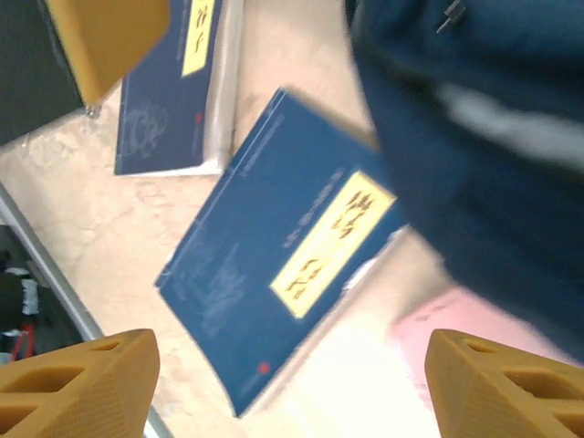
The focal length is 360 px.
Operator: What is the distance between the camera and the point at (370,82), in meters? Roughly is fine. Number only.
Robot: 0.16
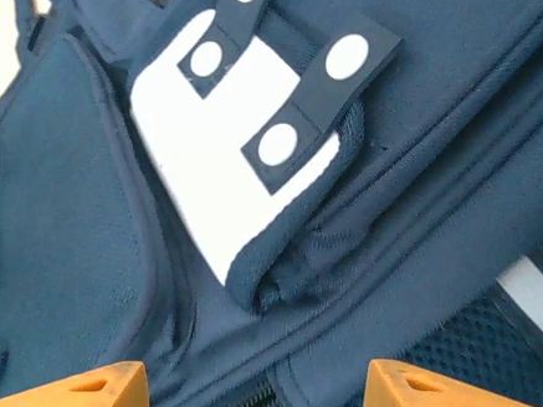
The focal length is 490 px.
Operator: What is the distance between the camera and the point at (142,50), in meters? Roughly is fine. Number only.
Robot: 0.22
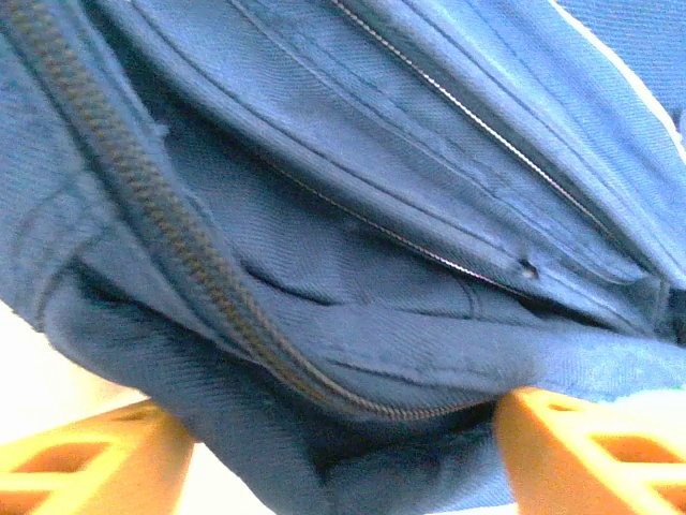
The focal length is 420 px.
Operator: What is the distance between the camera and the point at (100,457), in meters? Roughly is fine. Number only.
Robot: 0.07
